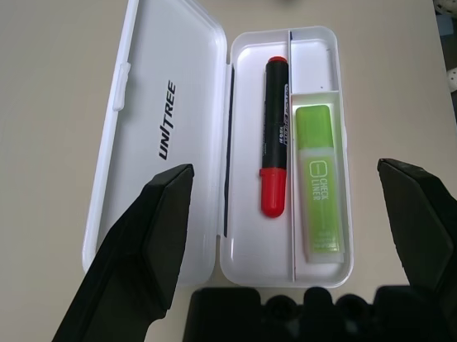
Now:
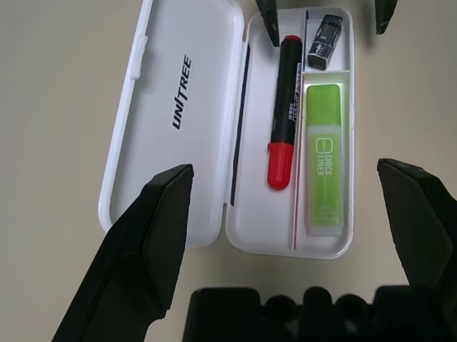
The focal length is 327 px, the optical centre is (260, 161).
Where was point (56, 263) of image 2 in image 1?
[29, 313]
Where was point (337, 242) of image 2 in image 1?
[339, 269]
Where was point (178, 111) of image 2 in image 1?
[164, 141]
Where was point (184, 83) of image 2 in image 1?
[169, 109]
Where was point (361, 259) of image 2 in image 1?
[365, 286]
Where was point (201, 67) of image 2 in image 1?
[185, 92]
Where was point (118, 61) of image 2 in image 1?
[93, 88]
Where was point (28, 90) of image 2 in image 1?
out of view
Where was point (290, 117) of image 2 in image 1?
[281, 141]
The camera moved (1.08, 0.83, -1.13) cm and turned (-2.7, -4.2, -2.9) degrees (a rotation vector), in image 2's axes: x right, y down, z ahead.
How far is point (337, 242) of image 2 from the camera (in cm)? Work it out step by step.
Same point in image 1: (339, 269)
Lens distortion: small
With the camera's turn undone = (339, 269) rotated by (2.7, 4.2, 2.9) degrees = (358, 259)
Parallax in x = 358 − 337 = 21 px
Pixels from centre = 358 − 260 = 98 px
Depth = (focal length × move right − pixels from centre × move ahead) ÷ parallax = (327 × 1.08 − 98 × (-1.13)) ÷ 21 = (353.16 − (-110.74)) ÷ 21 = 463.9 ÷ 21 = 22.1 cm
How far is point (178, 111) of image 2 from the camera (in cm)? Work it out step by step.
Same point in image 1: (164, 141)
Lens distortion: small
With the camera's turn undone = (164, 141) rotated by (2.7, 4.2, 2.9) degrees = (191, 122)
Parallax in x = 191 − 178 = 13 px
Pixels from centre = 191 − 260 = -69 px
Depth = (focal length × move right − pixels from centre × move ahead) ÷ parallax = (327 × 1.08 − (-69) × (-1.13)) ÷ 13 = (353.16 − 77.97) ÷ 13 = 275.19 ÷ 13 = 21.2 cm
